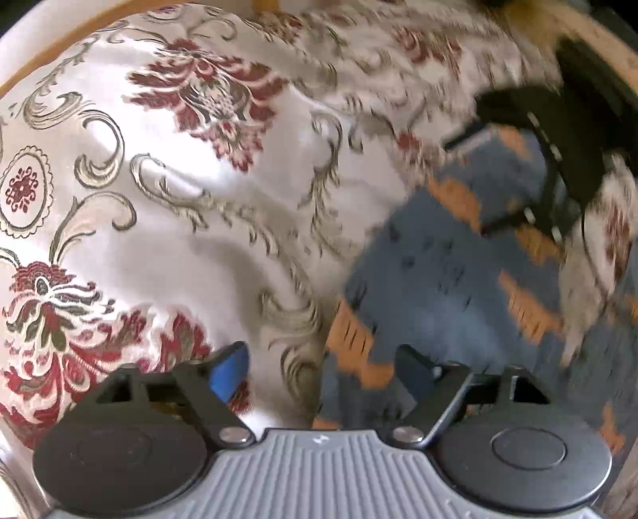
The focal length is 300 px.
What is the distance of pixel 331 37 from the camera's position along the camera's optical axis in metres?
0.33

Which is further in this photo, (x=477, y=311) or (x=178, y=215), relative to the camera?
(x=477, y=311)

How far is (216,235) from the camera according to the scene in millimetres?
188

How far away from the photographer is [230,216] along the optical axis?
20.1 centimetres

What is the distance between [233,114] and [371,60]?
213 mm

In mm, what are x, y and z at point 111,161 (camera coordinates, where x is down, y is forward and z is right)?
(-81, 159, -150)

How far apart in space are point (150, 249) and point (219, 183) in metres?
0.08

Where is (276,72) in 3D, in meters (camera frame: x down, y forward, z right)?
(-0.224, 0.265, -0.050)

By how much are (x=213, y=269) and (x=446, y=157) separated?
297 millimetres

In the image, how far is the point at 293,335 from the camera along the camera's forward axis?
0.18 m

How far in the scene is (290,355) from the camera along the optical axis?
17.4 cm

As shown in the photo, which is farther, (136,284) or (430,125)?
(430,125)

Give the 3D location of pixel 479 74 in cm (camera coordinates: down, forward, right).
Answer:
(-35.3, 37.1, 27.3)

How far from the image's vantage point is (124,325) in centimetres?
12.5

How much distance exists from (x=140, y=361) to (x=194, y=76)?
0.26 metres

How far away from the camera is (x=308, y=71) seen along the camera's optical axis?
28.7 centimetres

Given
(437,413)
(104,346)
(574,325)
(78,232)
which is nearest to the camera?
(437,413)

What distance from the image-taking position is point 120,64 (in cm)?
17.4

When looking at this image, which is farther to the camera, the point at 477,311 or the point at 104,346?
the point at 477,311

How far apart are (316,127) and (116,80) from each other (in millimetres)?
202

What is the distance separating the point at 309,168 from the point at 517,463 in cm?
26.9

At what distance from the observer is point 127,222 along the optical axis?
15.9cm

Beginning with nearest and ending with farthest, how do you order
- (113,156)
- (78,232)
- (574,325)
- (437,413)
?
(437,413)
(78,232)
(113,156)
(574,325)
